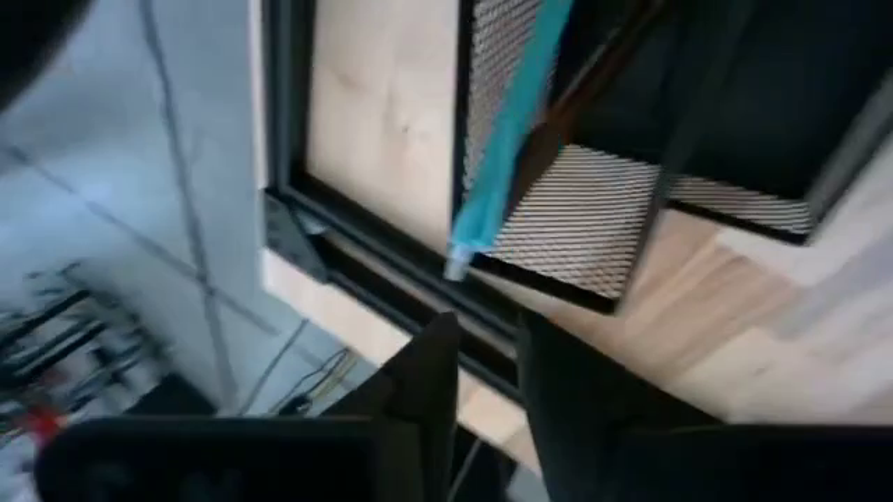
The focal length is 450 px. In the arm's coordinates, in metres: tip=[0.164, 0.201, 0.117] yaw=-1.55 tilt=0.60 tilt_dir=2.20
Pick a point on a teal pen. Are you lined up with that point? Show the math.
Teal pen: pixel (505, 133)
Going straight down, the gripper lands at: (535, 265)
Error right in the picture ≈ -0.016 m
Error up in the picture ≈ 0.033 m
Picture right, in the arm's axes = (cos(yaw), sin(yaw)) = (cos(-1.55), sin(-1.55)) = (0.021, -1.000)
Picture up, in the arm's axes = (-sin(yaw), cos(yaw)) = (1.000, 0.021)
Move = error right × picture right + error up × picture up = -0.016 × (0.021, -1.000) + 0.033 × (1.000, 0.021) = (0.033, 0.017) m
Target = tip + move = (0.164, 0.201) + (0.033, 0.017) = (0.197, 0.218) m
Distance to move = √(0.033² + 0.017²) = 0.037 m
Lined up (within 0.02 m)? 0.037 ≥ 0.02, so no
